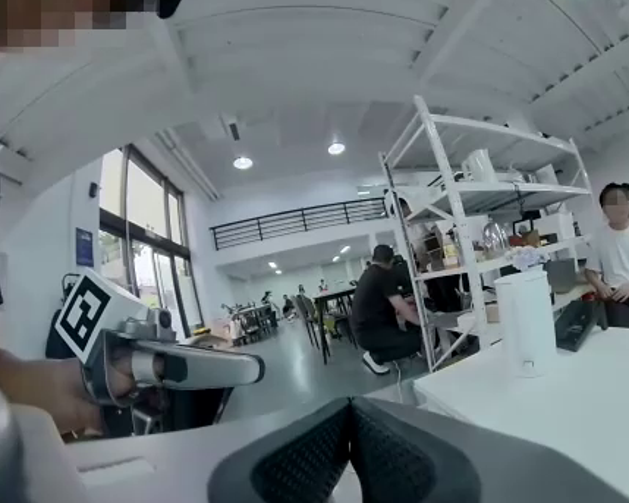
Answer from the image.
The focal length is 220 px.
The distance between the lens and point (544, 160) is 1477 mm.
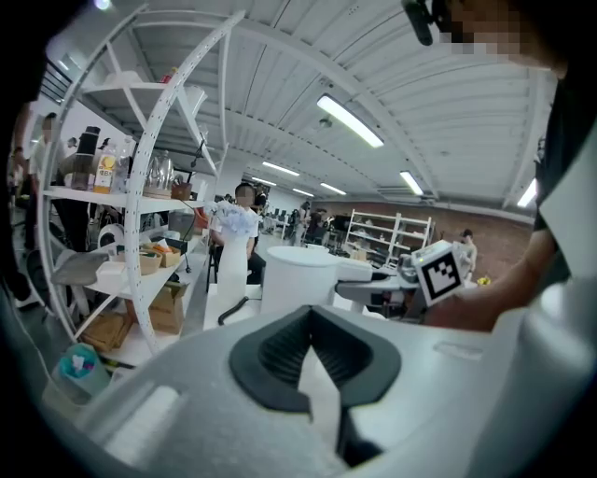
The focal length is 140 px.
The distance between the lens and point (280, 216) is 4897 mm.
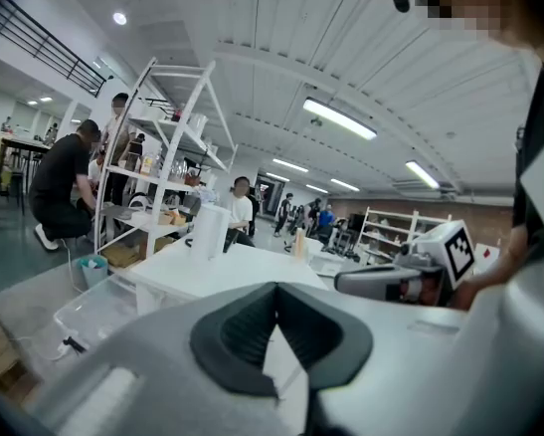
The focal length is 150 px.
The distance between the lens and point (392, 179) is 3756 mm.
